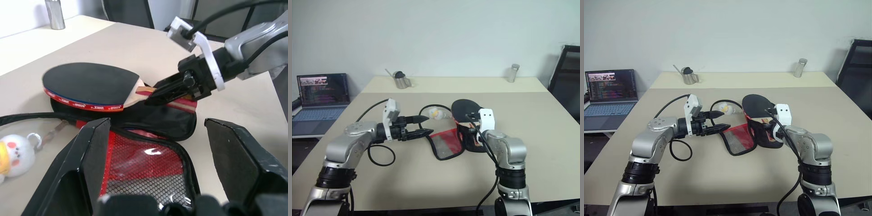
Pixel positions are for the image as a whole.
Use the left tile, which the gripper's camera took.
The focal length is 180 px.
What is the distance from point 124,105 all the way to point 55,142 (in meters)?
0.113

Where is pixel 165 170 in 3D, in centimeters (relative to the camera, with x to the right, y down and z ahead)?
(2.7, 7.6, 22.1)

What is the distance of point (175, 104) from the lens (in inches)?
11.04

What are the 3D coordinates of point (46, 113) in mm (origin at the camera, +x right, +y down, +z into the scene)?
(-156, 7, 280)

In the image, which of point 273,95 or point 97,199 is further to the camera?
point 273,95

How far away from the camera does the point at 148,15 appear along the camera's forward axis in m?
1.062

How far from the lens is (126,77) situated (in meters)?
0.323

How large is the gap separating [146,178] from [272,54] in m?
0.213

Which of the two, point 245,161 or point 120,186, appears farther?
point 120,186

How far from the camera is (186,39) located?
225 mm

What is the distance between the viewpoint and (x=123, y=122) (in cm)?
28.1

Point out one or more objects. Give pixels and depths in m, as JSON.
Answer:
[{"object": "case", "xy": [148, 121], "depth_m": 0.292}]

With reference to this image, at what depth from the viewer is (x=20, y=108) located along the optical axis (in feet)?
0.996

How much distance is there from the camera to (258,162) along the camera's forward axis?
6.0 centimetres

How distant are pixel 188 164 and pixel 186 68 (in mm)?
128

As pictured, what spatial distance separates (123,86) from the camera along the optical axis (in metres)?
0.295

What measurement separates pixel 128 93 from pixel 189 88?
0.095m

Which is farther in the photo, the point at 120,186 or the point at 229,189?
the point at 120,186
